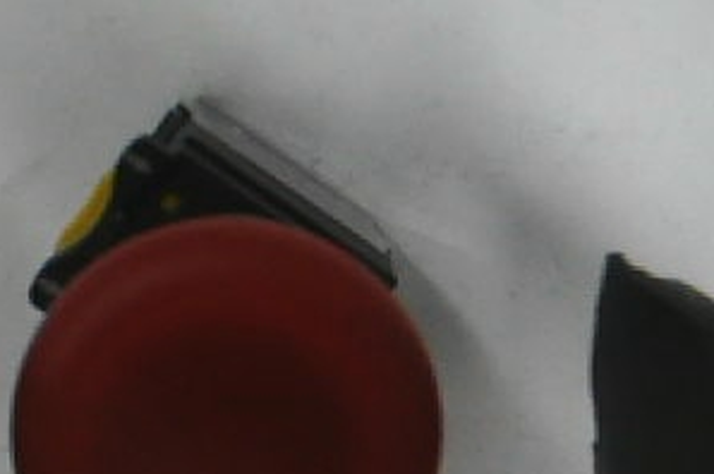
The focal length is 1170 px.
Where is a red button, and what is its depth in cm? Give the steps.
Pixel: (226, 420)
Opposite edges: (13, 429), (439, 429)
Apparent span = 439 - 13 = 426 px
Real span ≈ 3.9 cm
Distance from the camera = focal length × real span / apparent span = 1170 × 3.9 / 426 = 10.7 cm
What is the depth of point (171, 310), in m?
0.104
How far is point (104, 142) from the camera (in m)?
0.179
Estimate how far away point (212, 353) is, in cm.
10.4
